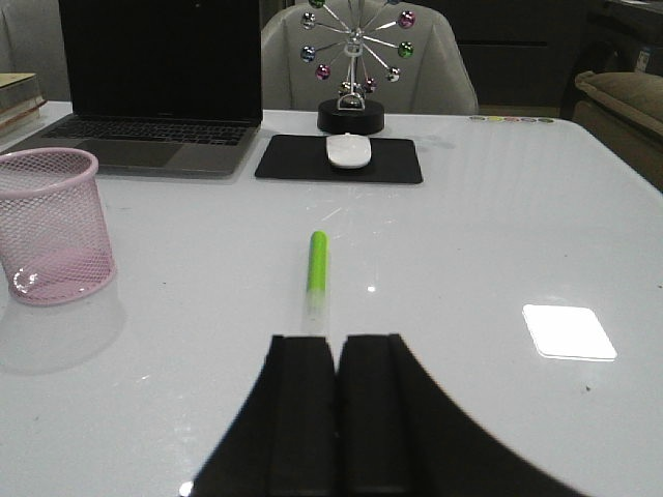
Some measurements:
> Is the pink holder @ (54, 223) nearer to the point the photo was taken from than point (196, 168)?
yes
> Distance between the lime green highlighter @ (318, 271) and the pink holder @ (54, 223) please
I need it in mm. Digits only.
202
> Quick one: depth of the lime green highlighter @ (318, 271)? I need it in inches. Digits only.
16.8
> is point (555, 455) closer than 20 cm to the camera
no
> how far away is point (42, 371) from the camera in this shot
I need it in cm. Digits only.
34.3
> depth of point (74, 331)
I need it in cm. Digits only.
37.7
